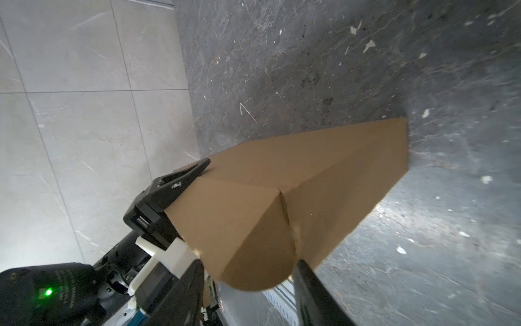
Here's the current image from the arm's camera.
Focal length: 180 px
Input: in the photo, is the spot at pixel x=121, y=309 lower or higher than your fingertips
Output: The spot at pixel x=121, y=309 is lower in the photo.
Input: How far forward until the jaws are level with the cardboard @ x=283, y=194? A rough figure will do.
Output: 1 centimeter.
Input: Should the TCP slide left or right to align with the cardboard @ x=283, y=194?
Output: Right.
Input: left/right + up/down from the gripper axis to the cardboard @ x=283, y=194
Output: It's 1.7 cm right and 3.6 cm up.
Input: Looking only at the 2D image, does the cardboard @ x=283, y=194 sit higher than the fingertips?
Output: Yes.
